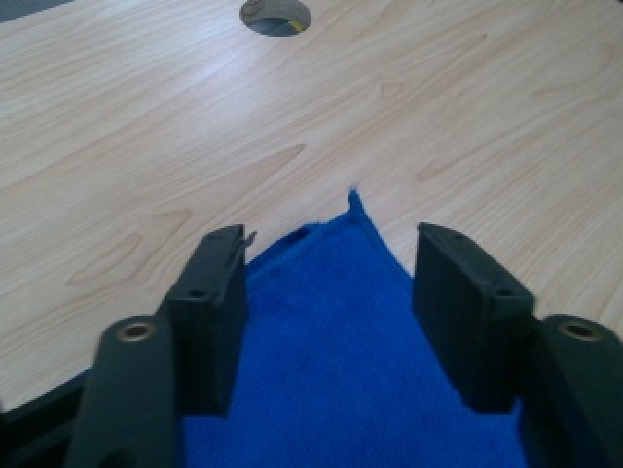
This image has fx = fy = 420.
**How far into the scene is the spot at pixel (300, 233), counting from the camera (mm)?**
195 millimeters

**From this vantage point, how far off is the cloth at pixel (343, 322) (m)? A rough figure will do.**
0.18 meters

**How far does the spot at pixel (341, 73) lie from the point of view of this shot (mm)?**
265 millimeters

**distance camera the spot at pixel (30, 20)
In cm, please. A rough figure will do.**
26 centimeters

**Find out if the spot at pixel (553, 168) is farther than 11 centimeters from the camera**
yep

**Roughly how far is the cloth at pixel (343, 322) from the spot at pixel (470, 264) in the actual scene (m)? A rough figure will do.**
0.10 meters

